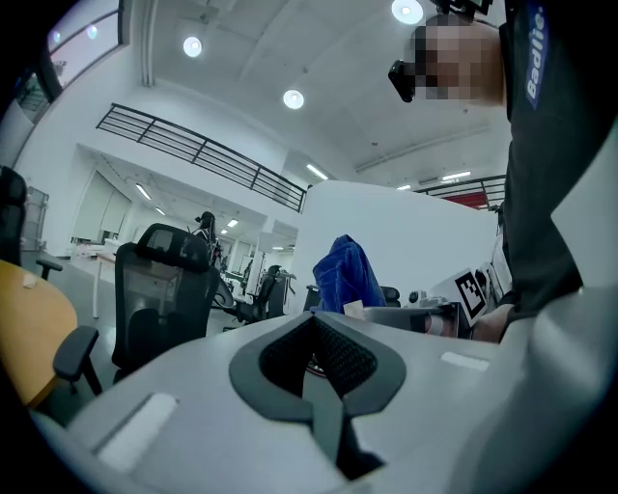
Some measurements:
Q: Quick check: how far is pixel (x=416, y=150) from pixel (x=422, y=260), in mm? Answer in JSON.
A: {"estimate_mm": 4812}
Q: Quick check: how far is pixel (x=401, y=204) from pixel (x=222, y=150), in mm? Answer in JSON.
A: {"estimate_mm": 4083}
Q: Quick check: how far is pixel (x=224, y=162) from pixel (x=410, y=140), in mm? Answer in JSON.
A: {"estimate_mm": 5743}
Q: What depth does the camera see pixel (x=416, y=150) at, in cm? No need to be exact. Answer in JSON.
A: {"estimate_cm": 401}
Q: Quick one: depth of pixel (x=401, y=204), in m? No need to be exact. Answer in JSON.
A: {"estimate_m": 2.11}
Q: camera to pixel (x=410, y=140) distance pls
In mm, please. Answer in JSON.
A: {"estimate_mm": 3780}
